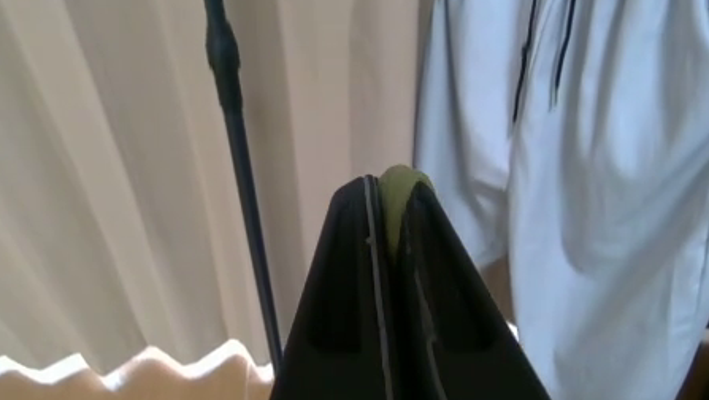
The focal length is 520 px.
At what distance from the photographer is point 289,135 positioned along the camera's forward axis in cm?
85.9

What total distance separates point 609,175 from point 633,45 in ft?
0.433

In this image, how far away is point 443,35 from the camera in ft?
2.336

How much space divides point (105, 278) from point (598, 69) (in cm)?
91.5

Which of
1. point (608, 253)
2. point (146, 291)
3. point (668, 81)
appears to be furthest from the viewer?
point (146, 291)

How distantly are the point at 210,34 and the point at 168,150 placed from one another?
331 millimetres

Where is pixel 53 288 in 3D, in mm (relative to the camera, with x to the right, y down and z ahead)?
(-560, 164, 940)

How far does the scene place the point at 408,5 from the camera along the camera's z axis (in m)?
0.637

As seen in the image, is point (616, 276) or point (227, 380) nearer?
point (616, 276)

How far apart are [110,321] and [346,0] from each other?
0.800 meters

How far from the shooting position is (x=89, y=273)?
968 mm

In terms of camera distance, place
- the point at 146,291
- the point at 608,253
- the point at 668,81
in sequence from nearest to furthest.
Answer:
the point at 668,81
the point at 608,253
the point at 146,291

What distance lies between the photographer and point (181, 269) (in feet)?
3.143

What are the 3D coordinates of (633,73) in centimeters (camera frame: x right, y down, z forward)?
(25.4, -11.5, 47.7)

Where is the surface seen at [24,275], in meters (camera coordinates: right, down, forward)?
(-0.606, 0.139, 0.926)

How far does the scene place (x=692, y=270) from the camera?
0.502 m

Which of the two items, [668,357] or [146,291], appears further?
[146,291]

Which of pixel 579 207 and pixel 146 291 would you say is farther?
pixel 146 291

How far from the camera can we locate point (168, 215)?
0.876 m

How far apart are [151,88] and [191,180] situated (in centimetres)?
17.2

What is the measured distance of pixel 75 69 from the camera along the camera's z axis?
688 millimetres

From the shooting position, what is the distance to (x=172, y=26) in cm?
67.5

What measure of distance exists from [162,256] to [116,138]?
25.1cm
